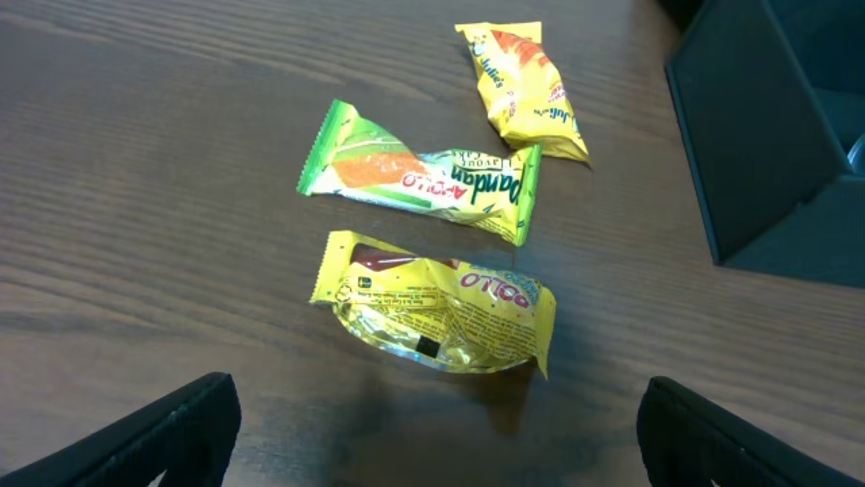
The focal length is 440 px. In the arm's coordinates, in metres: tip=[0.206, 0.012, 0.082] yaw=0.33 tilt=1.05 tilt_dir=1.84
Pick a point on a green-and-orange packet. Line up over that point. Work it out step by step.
Green-and-orange packet: at (466, 187)
Spot straight below the gripper: (408, 461)
Offset right in the picture: about 0.023 m
Offset up in the picture: about 0.123 m
Picture right, in the arm's axes = (cos(yaw), sin(yaw)) = (cos(0.33), sin(0.33)) = (0.946, 0.324)
Picture up, in the arm's axes = (-sin(yaw), cos(yaw)) = (-0.324, 0.946)
Move = offset right * picture right + offset up * picture up = 0.023 * (0.946, 0.324) + 0.123 * (-0.324, 0.946) = (-0.018, 0.124) m
Goal = tip + move = (0.206, 0.012) + (-0.018, 0.124) = (0.188, 0.136) m
Length of the move = sqrt((-0.018)^2 + 0.124^2) = 0.125 m
Already lined up (within 0.02 m)? 0.125 >= 0.02, so no
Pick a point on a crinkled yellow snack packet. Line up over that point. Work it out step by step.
Crinkled yellow snack packet: at (457, 315)
Spot straight below the gripper: (408, 461)
Offset right in the picture: about 0.017 m
Offset up in the picture: about 0.052 m
Picture right, in the arm's axes = (cos(yaw), sin(yaw)) = (cos(0.33), sin(0.33)) = (0.946, 0.324)
Picture up, in the arm's axes = (-sin(yaw), cos(yaw)) = (-0.324, 0.946)
Move = offset right * picture right + offset up * picture up = 0.017 * (0.946, 0.324) + 0.052 * (-0.324, 0.946) = (-0.001, 0.055) m
Goal = tip + move = (0.206, 0.012) + (-0.001, 0.055) = (0.205, 0.067) m
Length of the move = sqrt((-0.001)^2 + 0.055^2) = 0.055 m
Already lined up (within 0.02 m)? 0.055 >= 0.02, so no
